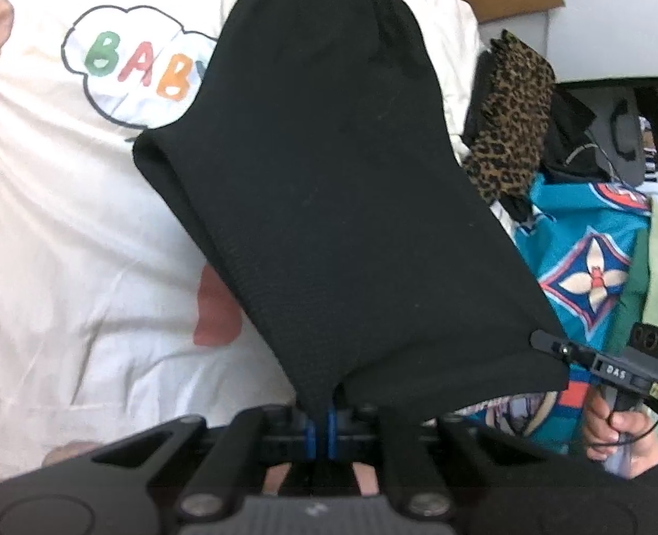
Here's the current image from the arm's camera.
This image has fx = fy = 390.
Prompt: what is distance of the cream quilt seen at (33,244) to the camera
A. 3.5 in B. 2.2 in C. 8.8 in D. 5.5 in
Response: C.

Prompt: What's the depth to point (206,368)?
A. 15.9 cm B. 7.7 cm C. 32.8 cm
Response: C.

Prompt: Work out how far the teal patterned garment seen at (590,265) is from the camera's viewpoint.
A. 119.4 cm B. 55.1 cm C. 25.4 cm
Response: B.

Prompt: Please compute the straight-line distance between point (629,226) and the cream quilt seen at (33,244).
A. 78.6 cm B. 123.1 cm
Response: A.

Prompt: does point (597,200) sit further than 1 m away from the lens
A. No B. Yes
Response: A.

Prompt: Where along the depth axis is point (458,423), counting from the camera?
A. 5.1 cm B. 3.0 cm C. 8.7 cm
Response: C.

